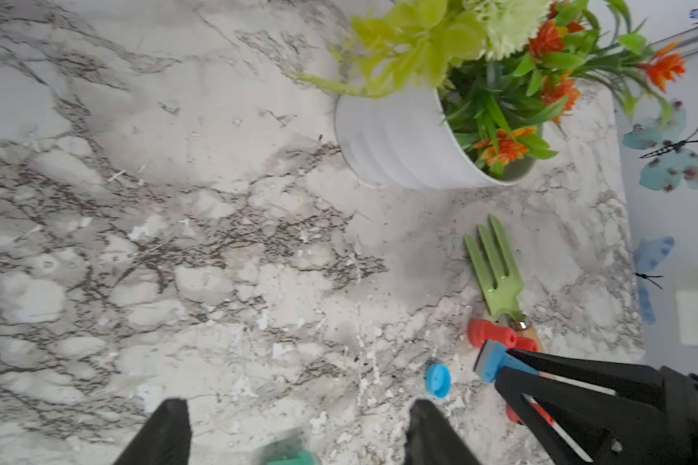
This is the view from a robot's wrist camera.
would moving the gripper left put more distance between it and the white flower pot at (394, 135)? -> Yes.
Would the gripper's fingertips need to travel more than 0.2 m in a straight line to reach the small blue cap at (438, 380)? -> Yes.
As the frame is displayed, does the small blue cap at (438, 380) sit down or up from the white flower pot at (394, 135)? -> Down.
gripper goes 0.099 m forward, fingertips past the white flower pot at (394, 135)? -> No.
